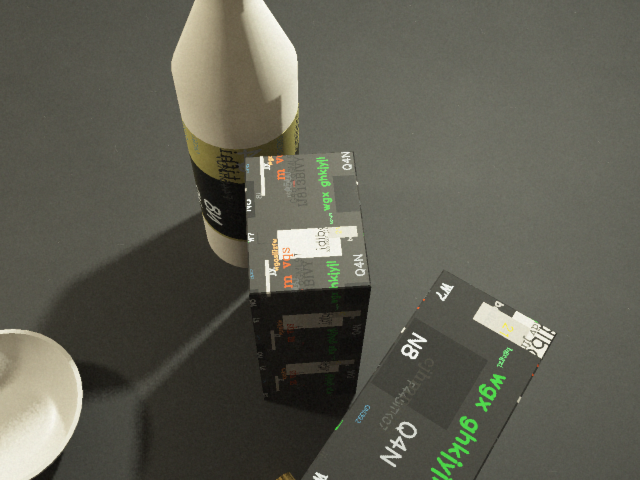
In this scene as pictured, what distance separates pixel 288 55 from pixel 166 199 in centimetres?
22.6

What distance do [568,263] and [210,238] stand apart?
283mm

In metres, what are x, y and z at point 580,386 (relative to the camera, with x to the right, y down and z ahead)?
(0.188, 0.106, 0.555)

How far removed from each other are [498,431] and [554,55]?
1.637ft

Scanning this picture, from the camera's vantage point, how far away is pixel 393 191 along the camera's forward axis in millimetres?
643

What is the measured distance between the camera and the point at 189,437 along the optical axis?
53.2 cm

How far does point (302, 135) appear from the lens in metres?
0.673

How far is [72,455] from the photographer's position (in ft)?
1.721

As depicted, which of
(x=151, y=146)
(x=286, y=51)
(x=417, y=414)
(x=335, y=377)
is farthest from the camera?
(x=151, y=146)

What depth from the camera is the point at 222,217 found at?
547 mm

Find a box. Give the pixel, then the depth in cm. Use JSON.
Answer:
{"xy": [306, 272], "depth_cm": 41.4}

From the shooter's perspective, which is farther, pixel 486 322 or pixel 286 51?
pixel 286 51

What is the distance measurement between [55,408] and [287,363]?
17.4 centimetres

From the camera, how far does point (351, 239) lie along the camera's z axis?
0.426 m

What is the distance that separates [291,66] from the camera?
0.456 metres

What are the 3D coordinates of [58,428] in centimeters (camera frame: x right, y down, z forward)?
(-17.9, 12.9, 52.7)

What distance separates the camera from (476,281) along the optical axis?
0.599 metres

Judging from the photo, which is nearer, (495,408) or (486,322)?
(495,408)
